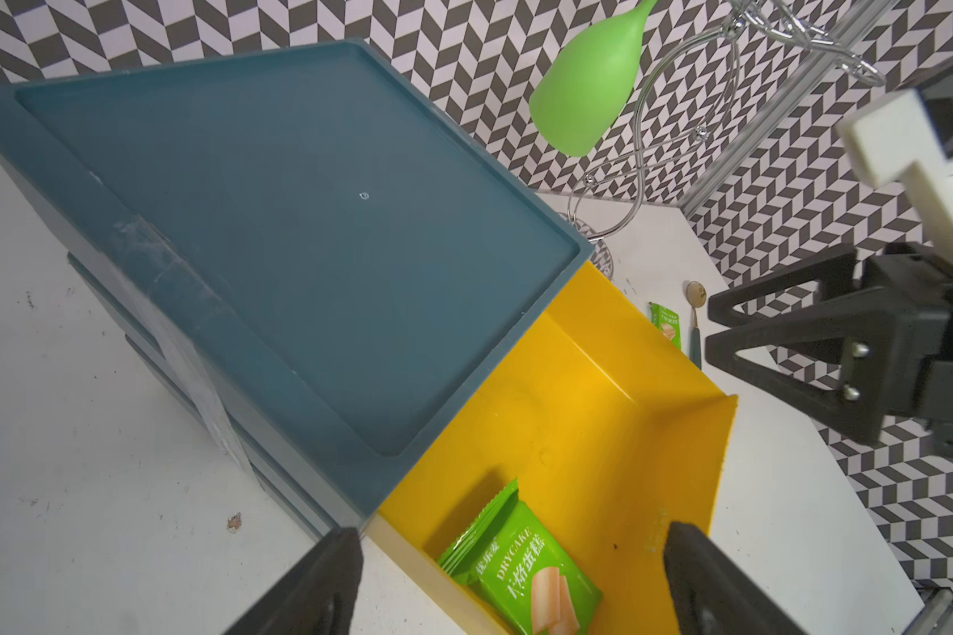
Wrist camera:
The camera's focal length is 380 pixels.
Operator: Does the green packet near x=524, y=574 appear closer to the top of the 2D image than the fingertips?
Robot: No
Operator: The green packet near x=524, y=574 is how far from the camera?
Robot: 20.8 cm
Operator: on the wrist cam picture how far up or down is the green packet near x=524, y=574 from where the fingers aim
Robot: Down: 12.6 cm
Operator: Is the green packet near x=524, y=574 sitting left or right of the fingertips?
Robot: Right
